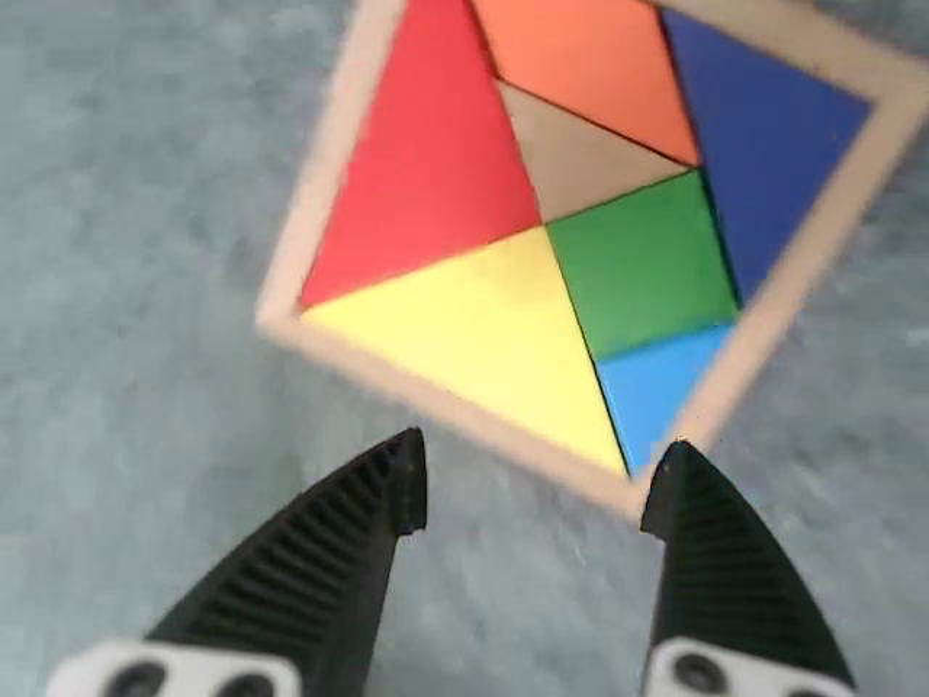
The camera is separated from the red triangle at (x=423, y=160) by 18.0 centimeters.
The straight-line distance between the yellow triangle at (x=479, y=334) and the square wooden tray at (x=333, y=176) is 6.2 centimeters.
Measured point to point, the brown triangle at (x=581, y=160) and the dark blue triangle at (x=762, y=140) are 4.2 centimeters apart.
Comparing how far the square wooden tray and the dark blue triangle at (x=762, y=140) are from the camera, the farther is the square wooden tray.
